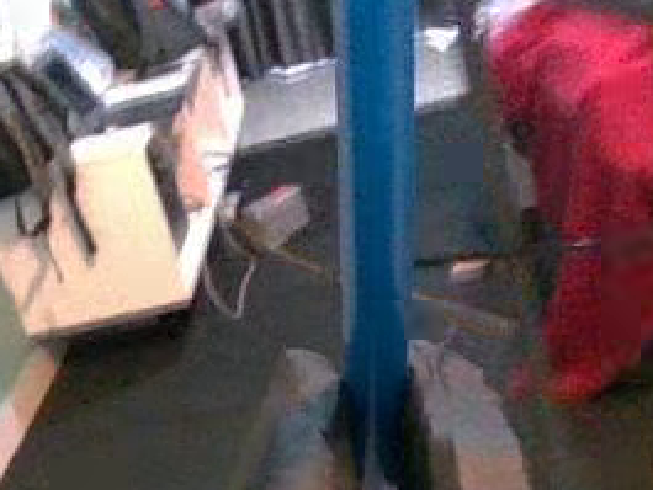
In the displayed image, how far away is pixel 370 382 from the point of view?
0.290 feet

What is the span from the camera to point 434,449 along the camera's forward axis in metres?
0.077

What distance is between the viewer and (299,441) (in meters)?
0.077

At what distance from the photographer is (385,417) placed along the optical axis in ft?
0.291

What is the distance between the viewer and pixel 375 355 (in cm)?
8.8
